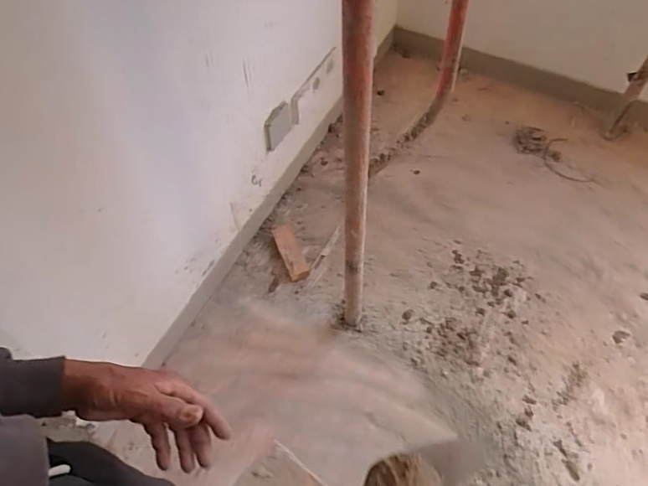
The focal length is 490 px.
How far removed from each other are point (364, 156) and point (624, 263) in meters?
1.02

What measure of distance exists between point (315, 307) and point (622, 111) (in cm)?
116.3

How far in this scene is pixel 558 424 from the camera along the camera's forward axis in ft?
3.83

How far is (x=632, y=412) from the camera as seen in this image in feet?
3.87

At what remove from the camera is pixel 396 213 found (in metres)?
1.47

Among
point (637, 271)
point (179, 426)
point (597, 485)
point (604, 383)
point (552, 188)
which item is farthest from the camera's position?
point (552, 188)

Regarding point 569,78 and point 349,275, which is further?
point 569,78

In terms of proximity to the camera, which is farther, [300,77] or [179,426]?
[300,77]

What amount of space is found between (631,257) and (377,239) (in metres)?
0.73

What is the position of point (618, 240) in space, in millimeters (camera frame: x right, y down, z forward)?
(861, -6, 1430)

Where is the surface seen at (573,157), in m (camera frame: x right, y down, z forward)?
(0.802, -0.273, 1.568)

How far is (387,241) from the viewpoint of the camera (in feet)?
4.68

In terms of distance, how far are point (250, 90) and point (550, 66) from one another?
1091 millimetres

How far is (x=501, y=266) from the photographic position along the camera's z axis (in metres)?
1.39

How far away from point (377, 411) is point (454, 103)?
42.17 inches

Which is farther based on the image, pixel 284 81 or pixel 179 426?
pixel 284 81

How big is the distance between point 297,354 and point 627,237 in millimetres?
1020

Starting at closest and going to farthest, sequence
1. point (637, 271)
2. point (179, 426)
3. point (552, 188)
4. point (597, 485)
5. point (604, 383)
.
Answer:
point (179, 426), point (597, 485), point (604, 383), point (637, 271), point (552, 188)

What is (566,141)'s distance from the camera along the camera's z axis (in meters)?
1.60

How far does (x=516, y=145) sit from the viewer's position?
1.60m

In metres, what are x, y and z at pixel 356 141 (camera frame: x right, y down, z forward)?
(0.051, -0.161, 0.772)

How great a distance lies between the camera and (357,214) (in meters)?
0.90

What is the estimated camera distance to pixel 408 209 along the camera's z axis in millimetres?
1478
